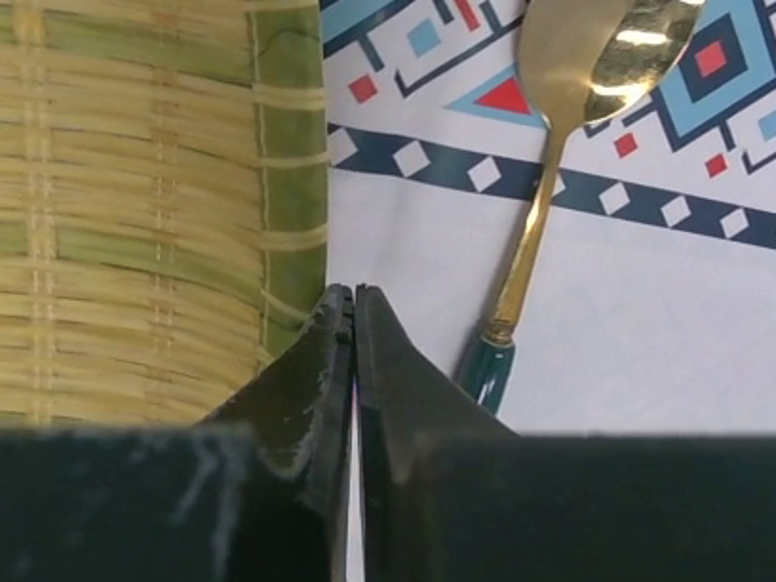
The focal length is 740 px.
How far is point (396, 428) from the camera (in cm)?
7.8
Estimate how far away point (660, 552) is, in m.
0.031
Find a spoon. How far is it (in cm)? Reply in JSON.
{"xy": [611, 18], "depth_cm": 14.6}
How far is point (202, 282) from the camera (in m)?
0.157
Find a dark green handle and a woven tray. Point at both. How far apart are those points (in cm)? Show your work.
Dark green handle: pixel (484, 371), depth ≈ 19.1 cm
Woven tray: pixel (40, 132), depth ≈ 14.4 cm
Offset across the image ≈ 11.0 cm
Depth offset = 19.1 − 14.4 = 4.7 cm
Distance = √(offset across the image² + depth offset²) = √(11.0² + 4.7²) = 12.0 cm
